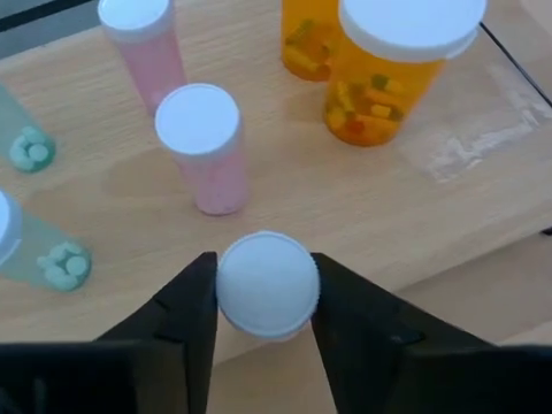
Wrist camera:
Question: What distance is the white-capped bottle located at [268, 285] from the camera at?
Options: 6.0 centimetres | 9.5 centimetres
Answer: 9.5 centimetres

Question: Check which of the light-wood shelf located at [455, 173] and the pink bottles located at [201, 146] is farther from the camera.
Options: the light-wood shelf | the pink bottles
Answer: the light-wood shelf

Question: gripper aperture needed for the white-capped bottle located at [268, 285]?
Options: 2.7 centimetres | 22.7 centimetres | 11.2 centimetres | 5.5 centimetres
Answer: 2.7 centimetres

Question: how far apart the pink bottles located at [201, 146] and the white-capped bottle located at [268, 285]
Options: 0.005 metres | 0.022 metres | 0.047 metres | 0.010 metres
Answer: 0.047 metres

